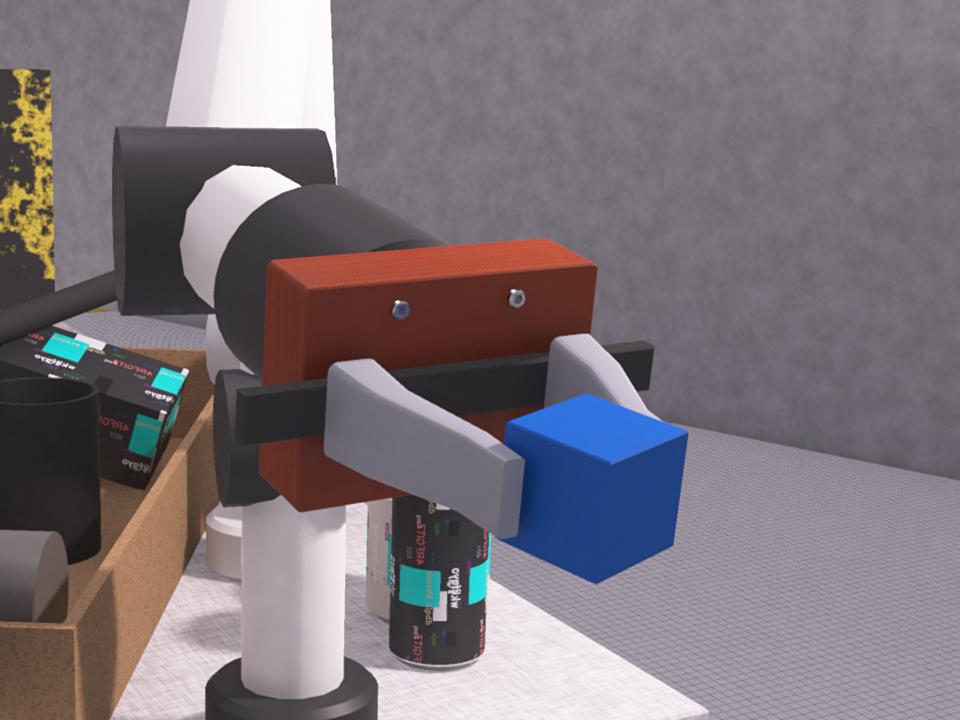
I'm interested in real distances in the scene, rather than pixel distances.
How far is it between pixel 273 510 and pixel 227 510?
0.996 feet

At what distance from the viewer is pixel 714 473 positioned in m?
3.904

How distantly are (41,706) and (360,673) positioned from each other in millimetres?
150

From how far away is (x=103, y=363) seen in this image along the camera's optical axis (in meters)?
1.199

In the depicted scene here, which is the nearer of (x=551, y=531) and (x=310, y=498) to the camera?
(x=551, y=531)

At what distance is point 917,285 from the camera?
12.803 feet

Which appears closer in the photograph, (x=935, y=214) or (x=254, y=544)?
(x=254, y=544)

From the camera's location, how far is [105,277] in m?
1.237

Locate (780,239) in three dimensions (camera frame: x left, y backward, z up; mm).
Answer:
(-737, -4095, 295)

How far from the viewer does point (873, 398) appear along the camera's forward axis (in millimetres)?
4012

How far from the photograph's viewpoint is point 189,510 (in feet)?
3.459

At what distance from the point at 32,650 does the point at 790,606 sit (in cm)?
245.2

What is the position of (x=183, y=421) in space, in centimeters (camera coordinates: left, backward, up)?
(23.7, -133.6, -4.9)

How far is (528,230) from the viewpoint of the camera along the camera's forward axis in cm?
454.2

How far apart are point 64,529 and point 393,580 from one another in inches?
9.68

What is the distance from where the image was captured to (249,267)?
1.544 ft

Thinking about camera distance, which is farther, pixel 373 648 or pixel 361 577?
pixel 361 577

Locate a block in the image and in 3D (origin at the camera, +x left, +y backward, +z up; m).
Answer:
(596, 485), at (-0.025, -0.361, -0.027)
